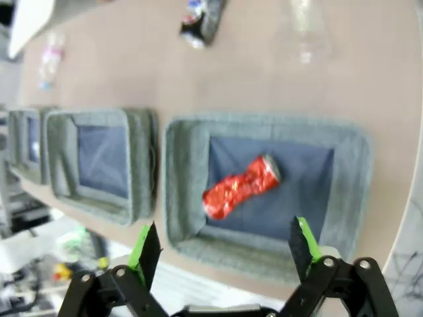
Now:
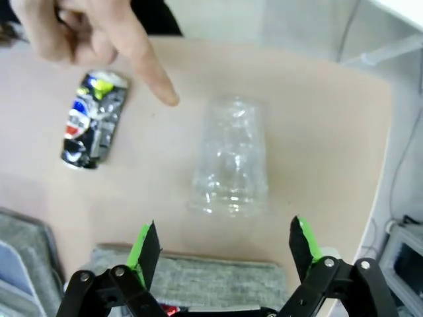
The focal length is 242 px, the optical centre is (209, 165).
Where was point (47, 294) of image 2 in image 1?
[140, 168]
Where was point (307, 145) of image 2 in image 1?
[356, 21]
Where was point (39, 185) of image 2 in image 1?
[152, 76]
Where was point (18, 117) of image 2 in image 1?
[138, 32]
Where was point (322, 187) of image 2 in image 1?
[376, 51]
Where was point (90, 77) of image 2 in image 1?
out of view
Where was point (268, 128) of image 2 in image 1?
[325, 11]
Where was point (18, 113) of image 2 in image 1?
[138, 30]
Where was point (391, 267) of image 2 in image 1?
out of view
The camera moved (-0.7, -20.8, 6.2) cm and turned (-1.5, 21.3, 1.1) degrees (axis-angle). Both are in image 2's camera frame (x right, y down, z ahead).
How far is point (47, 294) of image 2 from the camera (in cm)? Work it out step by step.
Same point in image 1: (140, 168)
Lens distortion: too large to triangulate
Estimated depth: about 28.4 cm
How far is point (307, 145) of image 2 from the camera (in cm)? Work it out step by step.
Same point in image 1: (356, 21)
Lens distortion: too large to triangulate
Estimated depth: about 26.8 cm
